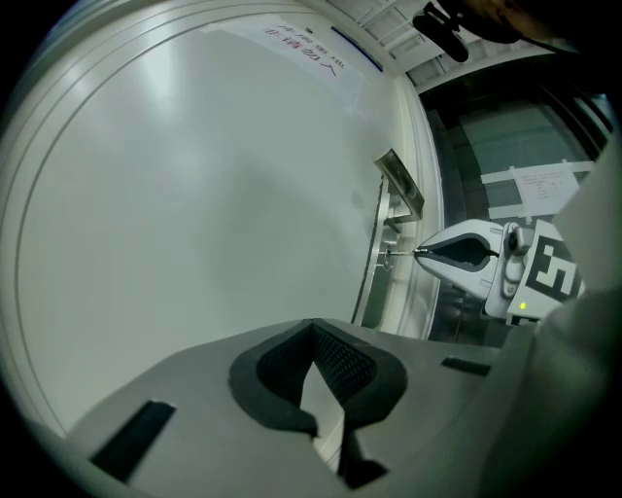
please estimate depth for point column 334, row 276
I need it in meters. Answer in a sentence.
Looking through the camera, point column 334, row 276 is about 0.173 meters away.
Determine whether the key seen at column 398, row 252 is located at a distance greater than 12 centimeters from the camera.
Yes.
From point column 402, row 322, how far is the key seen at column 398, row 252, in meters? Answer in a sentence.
As the crow flies, point column 402, row 322 to the key seen at column 398, row 252 is 0.125 meters.
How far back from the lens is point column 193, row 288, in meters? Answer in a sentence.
The distance from the camera to point column 193, row 288 is 0.097 meters.
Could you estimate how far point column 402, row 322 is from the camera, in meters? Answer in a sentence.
The depth of point column 402, row 322 is 0.217 meters.
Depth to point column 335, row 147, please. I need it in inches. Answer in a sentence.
In camera coordinates, point column 335, row 147 has a depth of 7.1 inches.
